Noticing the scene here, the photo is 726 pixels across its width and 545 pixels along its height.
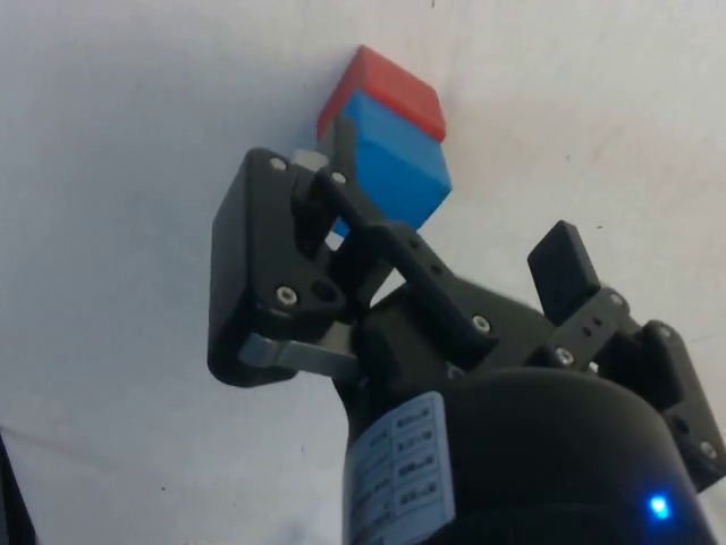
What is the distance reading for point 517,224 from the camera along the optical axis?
17.43 inches

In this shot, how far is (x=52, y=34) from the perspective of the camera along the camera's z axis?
356 millimetres

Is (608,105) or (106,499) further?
(106,499)

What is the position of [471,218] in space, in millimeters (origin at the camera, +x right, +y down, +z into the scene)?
(67, -42, 438)

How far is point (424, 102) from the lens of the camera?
35.6 centimetres

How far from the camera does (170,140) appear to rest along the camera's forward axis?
1.298ft

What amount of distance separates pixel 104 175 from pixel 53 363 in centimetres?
17.0

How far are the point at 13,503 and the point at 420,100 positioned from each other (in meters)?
0.510

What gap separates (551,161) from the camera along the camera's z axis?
1.362ft

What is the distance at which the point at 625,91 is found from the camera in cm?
38.9

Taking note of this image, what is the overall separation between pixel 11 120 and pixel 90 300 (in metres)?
0.131

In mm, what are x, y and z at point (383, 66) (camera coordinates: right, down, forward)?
(10, -113, 359)

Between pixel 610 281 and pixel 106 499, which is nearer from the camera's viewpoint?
pixel 610 281

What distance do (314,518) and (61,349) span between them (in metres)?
0.281

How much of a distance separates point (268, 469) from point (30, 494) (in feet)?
0.680

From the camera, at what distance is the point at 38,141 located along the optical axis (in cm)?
39.2

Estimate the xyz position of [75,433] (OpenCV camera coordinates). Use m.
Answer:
(-0.230, 0.118, 0.552)

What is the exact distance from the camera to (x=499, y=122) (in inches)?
15.63

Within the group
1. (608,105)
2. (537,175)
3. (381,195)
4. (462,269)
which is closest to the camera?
(381,195)

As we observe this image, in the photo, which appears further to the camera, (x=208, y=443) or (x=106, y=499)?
(x=106, y=499)

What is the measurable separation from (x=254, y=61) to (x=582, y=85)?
0.180m

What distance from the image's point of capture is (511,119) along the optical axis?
1.300 feet

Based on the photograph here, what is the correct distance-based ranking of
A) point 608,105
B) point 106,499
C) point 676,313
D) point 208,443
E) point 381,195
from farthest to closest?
point 106,499 > point 208,443 > point 676,313 > point 608,105 > point 381,195
